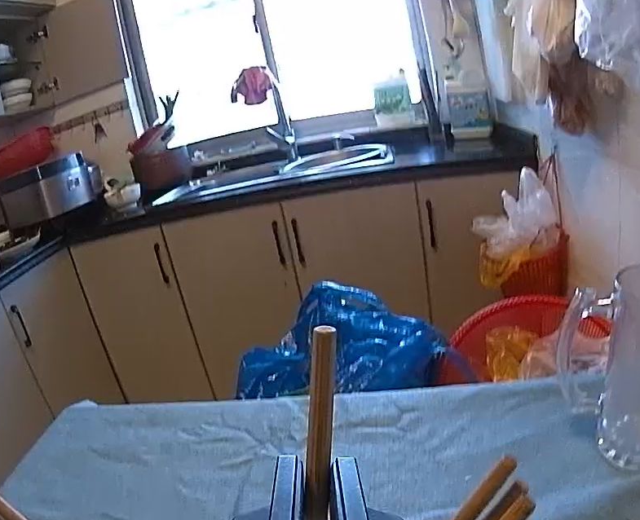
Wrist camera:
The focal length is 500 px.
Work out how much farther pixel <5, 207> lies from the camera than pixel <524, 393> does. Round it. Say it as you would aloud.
three feet
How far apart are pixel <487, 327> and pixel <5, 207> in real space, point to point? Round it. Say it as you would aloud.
five feet
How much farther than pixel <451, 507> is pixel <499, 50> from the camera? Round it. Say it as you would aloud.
three feet
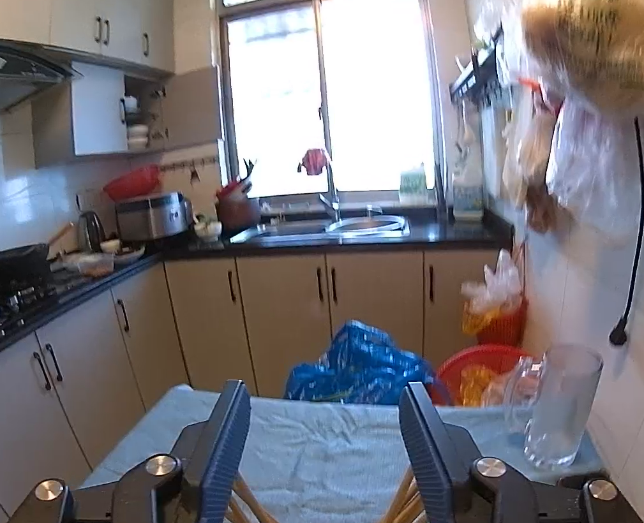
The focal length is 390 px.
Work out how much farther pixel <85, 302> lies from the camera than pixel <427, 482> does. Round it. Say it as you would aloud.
four feet
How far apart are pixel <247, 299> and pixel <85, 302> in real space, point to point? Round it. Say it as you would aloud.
two feet
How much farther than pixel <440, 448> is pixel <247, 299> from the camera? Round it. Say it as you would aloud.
five feet
